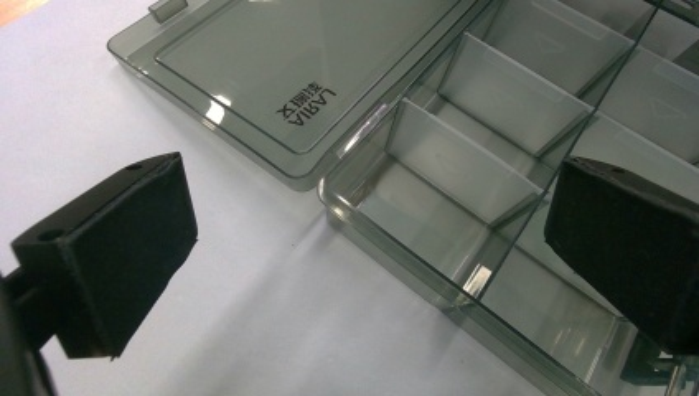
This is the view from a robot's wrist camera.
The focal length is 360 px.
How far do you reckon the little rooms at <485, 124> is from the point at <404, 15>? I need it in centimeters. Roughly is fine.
approx. 8 cm
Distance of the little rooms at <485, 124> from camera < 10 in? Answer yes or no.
yes
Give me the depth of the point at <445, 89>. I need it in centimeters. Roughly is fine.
approx. 19 cm
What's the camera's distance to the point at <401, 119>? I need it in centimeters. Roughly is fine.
approx. 15 cm
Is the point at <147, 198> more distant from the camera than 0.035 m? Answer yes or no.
yes
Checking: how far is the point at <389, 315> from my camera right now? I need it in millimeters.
approx. 147 mm
